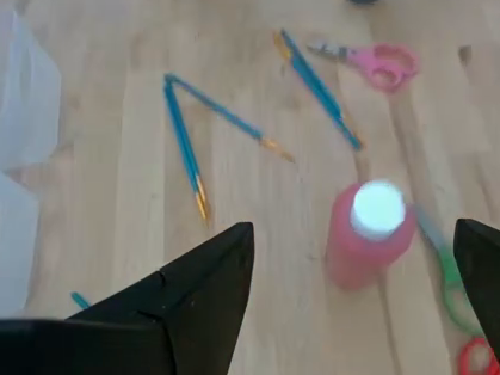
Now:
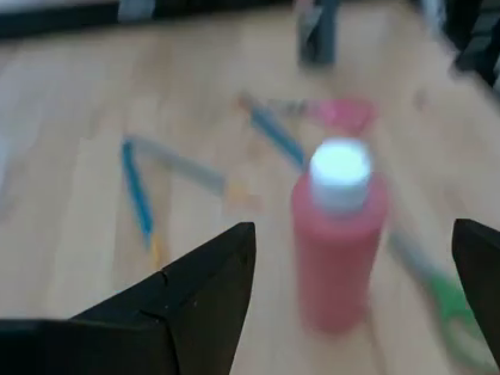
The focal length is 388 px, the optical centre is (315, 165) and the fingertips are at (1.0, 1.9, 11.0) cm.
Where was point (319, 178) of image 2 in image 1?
[358, 215]
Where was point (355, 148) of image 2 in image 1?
[392, 189]
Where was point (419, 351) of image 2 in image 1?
[419, 312]
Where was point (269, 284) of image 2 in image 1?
[296, 231]
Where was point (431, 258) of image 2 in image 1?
[441, 232]
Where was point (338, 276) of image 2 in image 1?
[362, 273]
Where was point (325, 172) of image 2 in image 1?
[363, 215]
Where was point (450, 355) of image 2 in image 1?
[446, 317]
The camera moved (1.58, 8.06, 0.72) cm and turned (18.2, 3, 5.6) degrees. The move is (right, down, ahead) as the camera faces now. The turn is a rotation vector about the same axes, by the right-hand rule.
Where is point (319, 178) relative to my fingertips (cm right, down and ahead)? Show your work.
Match in image 1: (358, 215)
Lens distortion: small
Without the rotation = (358, 215) rotated by (-18.2, -3, -5.6) degrees = (352, 346)
Shift in y = 346 − 178 = 168 px
Pixels from centre = 346 − 165 = 181 px
Depth = (focal length × move down − pixels from centre × move ahead) / shift = (388 × 8.06 − 181 × 0.72) / 168 = (3127.28 − 130.32) / 168 = 2996.96 / 168 = 17.8 cm
Right of the camera = (x − centre x) × depth / focal length = (319 − 315) × 17.8 / 388 = 0.2 cm
Down from the camera = (y − centre y) × depth / focal length = (178 − 165) × 17.8 / 388 = 0.6 cm
Offset = (right, down, depth) − fingertips = (0.2, 0.6, 17.8) − (1.0, 1.9, 11.0) = (-0.8, -1.3, 6.8) cm
Between the fingers? no
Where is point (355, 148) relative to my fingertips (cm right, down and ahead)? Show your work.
Match in image 1: (392, 189)
Lens distortion: small
Without the rotation = (392, 189) rotated by (-18.2, -3, -5.6) degrees = (384, 311)
Shift in y = 311 − 148 = 163 px
Pixels from centre = 311 − 165 = 146 px
Depth = (focal length × move down − pixels from centre × move ahead) / shift = (388 × 8.06 − 146 × 0.72) / 163 = (3127.28 − 105.12) / 163 = 3022.16 / 163 = 18.5 cm
Right of the camera = (x − centre x) × depth / focal length = (355 − 315) × 18.5 / 388 = 1.9 cm
Down from the camera = (y − centre y) × depth / focal length = (148 − 165) × 18.5 / 388 = -0.8 cm
Offset = (right, down, depth) − fingertips = (1.9, -0.8, 18.5) − (1.0, 1.9, 11.0) = (0.9, -2.7, 7.5) cm
Between the fingers? no
